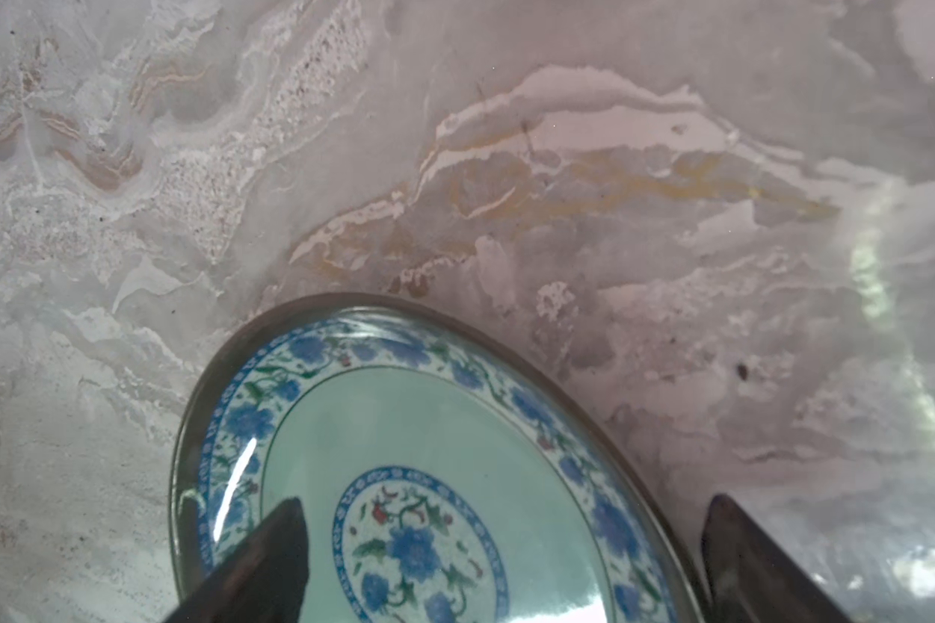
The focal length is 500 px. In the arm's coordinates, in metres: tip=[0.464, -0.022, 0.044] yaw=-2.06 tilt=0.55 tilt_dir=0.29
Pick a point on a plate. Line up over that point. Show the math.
Plate: pixel (499, 575)
Spot straight below the gripper: (534, 467)
Gap right in the picture ~ -0.010 m
Gap up in the picture ~ -0.029 m
Picture right, in the arm's axes = (cos(yaw), sin(yaw)) = (cos(-2.06), sin(-2.06)) = (-0.470, -0.883)
Picture up, in the arm's axes = (-sin(yaw), cos(yaw)) = (0.883, -0.470)
Move = gap right * picture right + gap up * picture up = -0.010 * (-0.470, -0.883) + (-0.029) * (0.883, -0.470) = (-0.021, 0.022) m
Target = tip + move = (0.464, -0.022) + (-0.021, 0.022) = (0.443, 0.000) m
Distance to move = sqrt((-0.021)**2 + 0.022**2) = 0.030 m
Lined up to begin with (within 0.02 m)? 0.030 >= 0.02, so no
